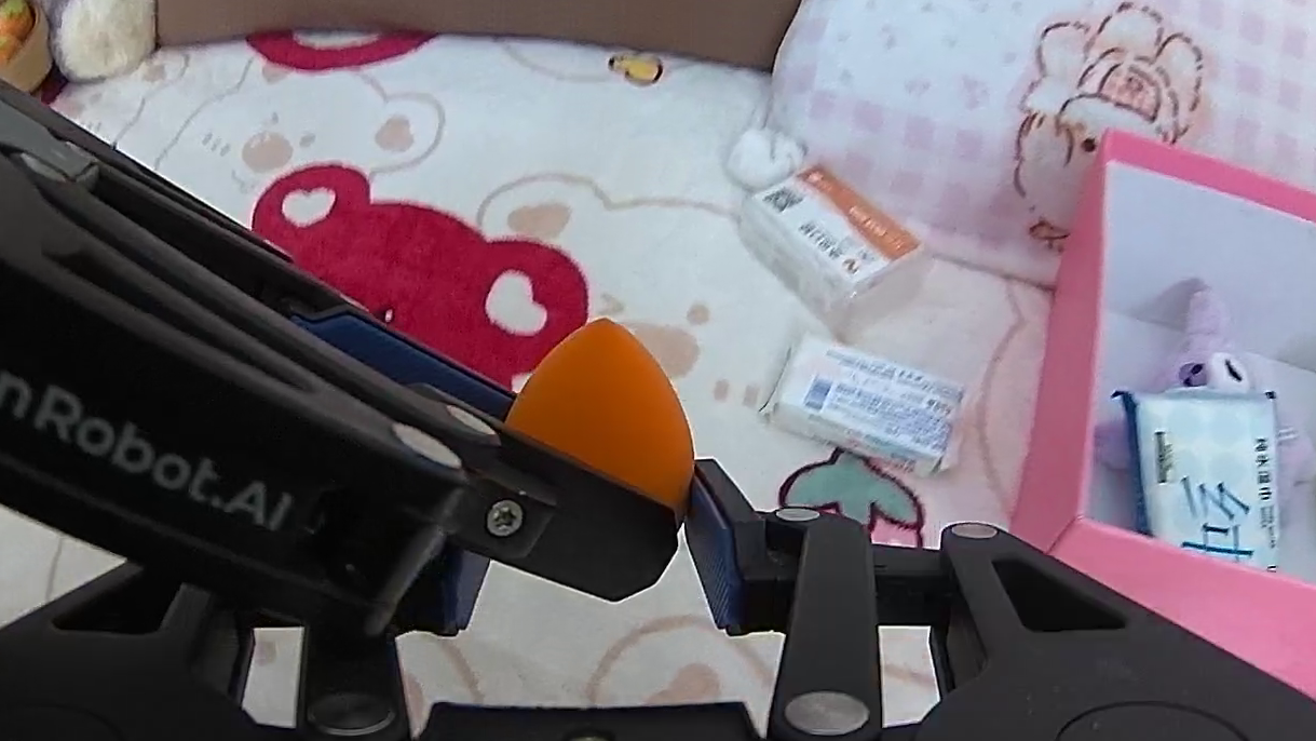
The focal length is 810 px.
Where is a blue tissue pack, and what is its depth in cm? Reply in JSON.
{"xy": [1202, 447], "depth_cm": 25.2}
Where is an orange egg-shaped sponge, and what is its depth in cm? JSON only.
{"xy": [602, 403], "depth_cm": 13.1}
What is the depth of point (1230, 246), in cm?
29.1
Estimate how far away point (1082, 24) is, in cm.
33.0
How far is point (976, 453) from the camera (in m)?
0.321
